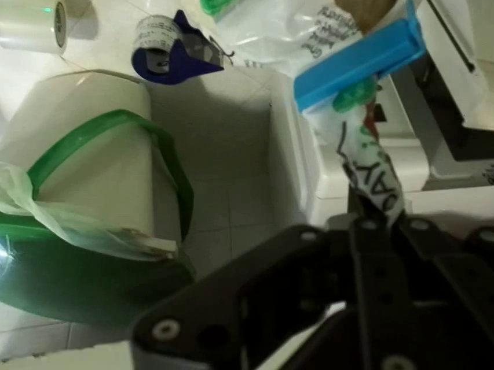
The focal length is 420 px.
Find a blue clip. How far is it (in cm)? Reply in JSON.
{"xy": [394, 47], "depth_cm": 12.7}
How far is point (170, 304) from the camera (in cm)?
9.3
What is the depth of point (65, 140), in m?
0.371
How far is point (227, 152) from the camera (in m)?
0.646
